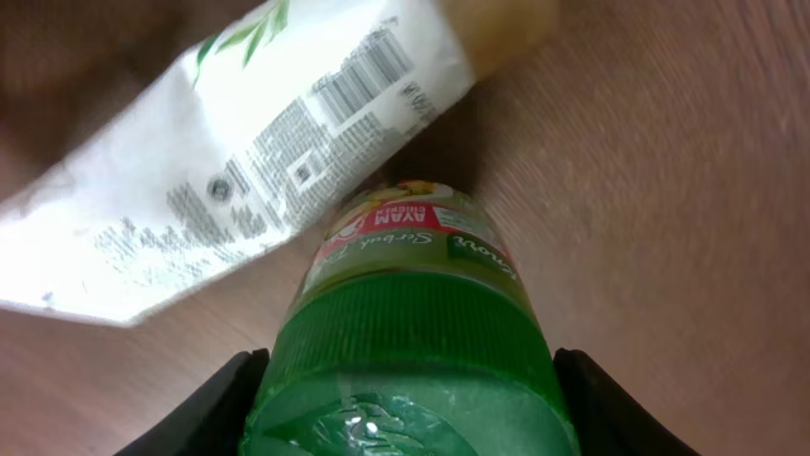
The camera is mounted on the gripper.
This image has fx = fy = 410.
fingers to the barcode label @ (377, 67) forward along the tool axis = 43 mm
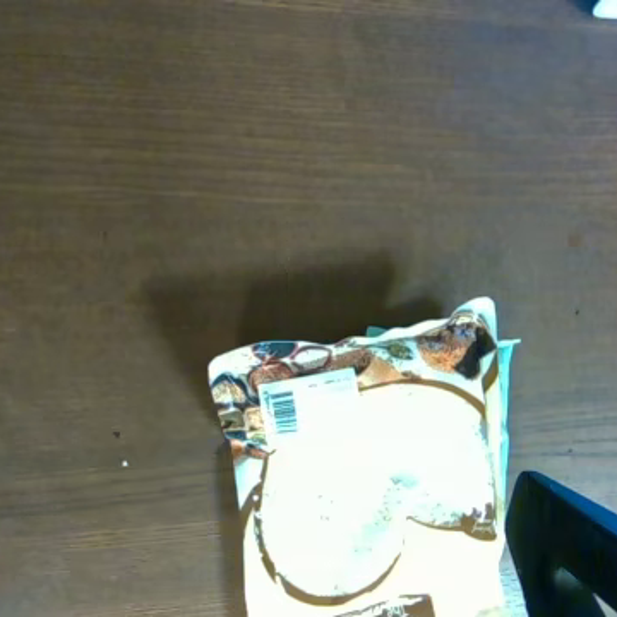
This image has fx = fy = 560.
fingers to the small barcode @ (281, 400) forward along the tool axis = 160 mm
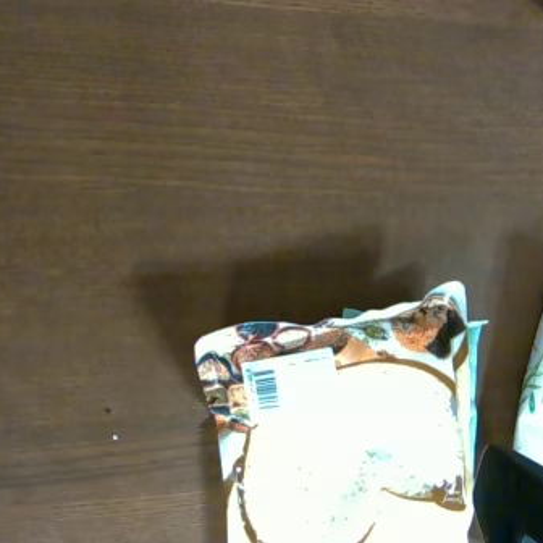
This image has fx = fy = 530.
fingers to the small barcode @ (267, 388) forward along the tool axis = 159 mm
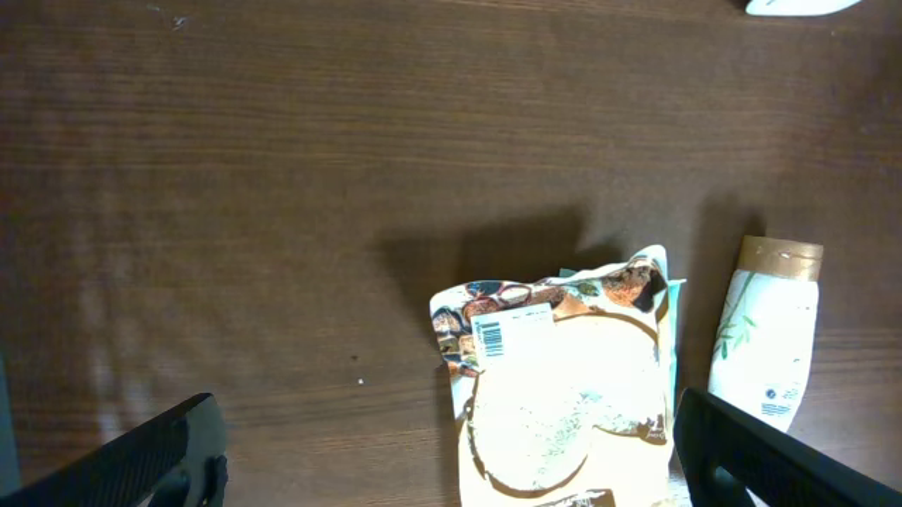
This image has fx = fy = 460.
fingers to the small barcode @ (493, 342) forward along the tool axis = 157 mm
